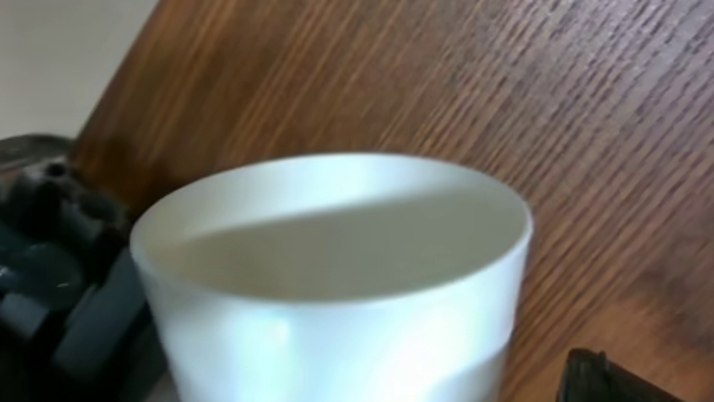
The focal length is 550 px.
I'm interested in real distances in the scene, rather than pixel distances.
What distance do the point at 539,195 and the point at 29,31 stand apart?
3.907ft

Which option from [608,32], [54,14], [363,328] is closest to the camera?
[363,328]

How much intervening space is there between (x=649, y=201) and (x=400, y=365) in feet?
0.307

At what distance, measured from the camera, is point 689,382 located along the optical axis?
157 millimetres

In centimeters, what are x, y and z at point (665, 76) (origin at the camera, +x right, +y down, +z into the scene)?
(7.5, -3.0, 14.0)

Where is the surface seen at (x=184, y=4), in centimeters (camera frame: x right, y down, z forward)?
(-4.6, -5.2, 14.0)

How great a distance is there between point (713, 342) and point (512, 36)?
96 millimetres

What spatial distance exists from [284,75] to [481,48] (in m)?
0.051

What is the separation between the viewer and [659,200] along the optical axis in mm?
147

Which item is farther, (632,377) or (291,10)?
(291,10)

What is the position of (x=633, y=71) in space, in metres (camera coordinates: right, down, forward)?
(0.067, -0.032, 0.140)

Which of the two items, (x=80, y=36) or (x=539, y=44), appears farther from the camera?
(x=80, y=36)

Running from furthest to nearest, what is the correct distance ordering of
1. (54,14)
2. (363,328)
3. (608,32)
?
(54,14) → (608,32) → (363,328)

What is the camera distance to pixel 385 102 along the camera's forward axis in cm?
14.4

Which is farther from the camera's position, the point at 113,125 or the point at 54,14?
the point at 54,14

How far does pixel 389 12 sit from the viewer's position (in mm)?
139

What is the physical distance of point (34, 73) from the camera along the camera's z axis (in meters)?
1.055

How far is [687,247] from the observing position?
149 mm

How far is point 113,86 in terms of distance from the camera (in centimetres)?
14.6

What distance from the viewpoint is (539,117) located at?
0.143 m

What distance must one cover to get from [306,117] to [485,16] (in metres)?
0.052

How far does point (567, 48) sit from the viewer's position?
0.457 feet

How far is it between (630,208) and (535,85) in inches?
1.58
